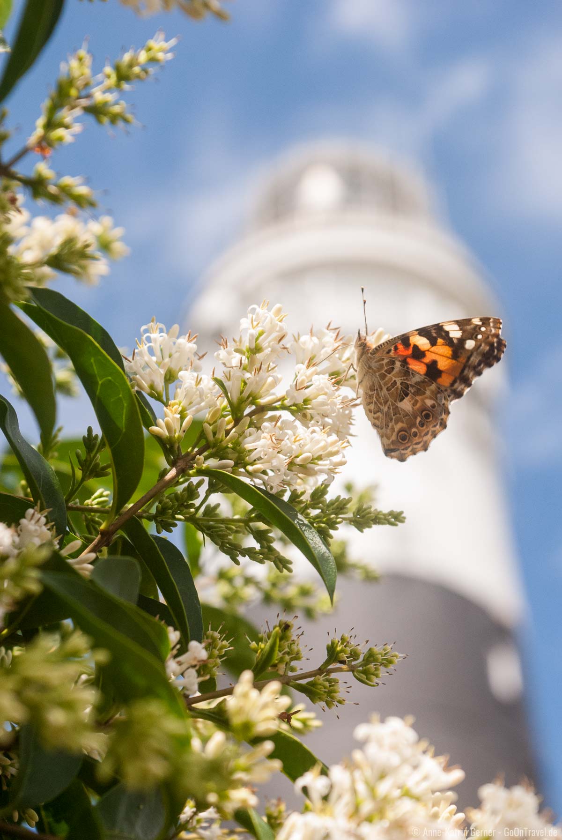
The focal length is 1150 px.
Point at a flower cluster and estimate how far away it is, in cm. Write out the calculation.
Pixel: (254, 397)
Endpoints: (125, 362), (350, 427)
Size in the image = √((350 − 125)² + (427 − 362)²) = 234 px
Actual size ≈ 6.4 cm
Depth = focal length × actual size / size in the image = 1150 × 6.4 / 234 = 31.5 cm
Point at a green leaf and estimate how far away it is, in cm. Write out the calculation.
Pixel: (102, 398)
Endpoints: (45, 289), (139, 479)
Size in the image = √((139 − 45)² + (479 − 289)²) = 212 px
Actual size ≈ 5.4 cm
Depth = focal length × actual size / size in the image = 1150 × 5.4 / 212 = 29.3 cm
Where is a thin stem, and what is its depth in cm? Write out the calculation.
Pixel: (154, 491)
Endpoints: (80, 555), (264, 405)
Size in the image = √((264 − 80)² + (555 − 405)²) = 237 px
Actual size ≈ 6.0 cm
Depth = focal length × actual size / size in the image = 1150 × 6.0 / 237 = 29.1 cm
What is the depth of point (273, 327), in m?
0.320
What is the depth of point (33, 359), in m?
0.315
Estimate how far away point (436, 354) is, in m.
0.440
